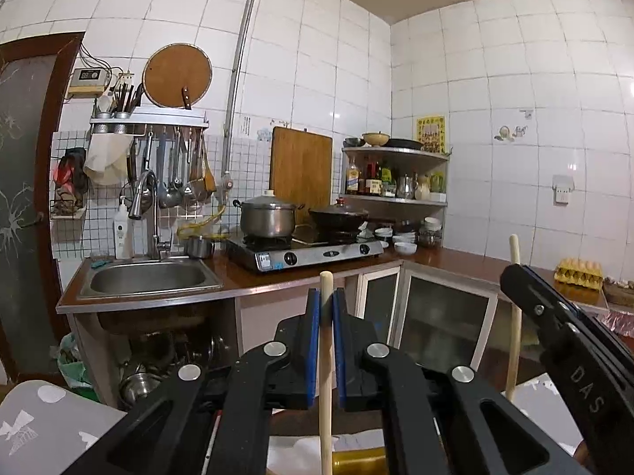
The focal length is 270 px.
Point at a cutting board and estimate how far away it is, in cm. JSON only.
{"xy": [301, 156], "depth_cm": 160.9}
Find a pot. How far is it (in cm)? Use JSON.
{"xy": [338, 216], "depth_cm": 134.0}
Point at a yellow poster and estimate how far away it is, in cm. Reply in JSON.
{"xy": [429, 128], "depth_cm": 185.6}
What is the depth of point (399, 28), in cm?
193.5
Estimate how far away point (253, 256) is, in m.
0.994
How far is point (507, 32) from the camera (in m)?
1.219
